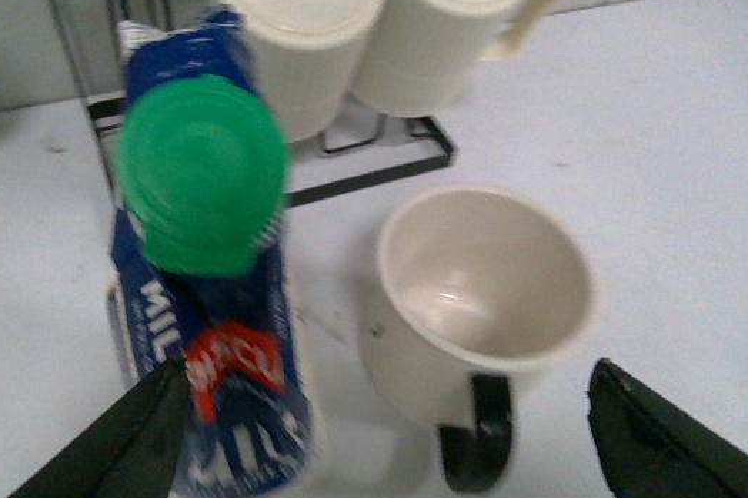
[request] With image x growing to the right, if the target is the milk at (219, 364) and the gripper is at the cup at (483, 268), is the error (target x minus gripper x) positive or negative?
(a) negative (b) positive
[reply] (a) negative
[request] Of left or right, which half of the picture lacks the milk at (219, 364)?
(a) right (b) left
[reply] (a) right
[request] If the true camera distance of the cup at (483, 268) were mistakenly recorded as the distance of the milk at (219, 364), would the recorded value for the milk at (219, 364) be too low or too high?
(a) too low (b) too high
[reply] (b) too high
[request] Is the sign of range_to(the milk at (219, 364)) minus range_to(the cup at (483, 268)) negative or positive?
(a) negative (b) positive
[reply] (a) negative
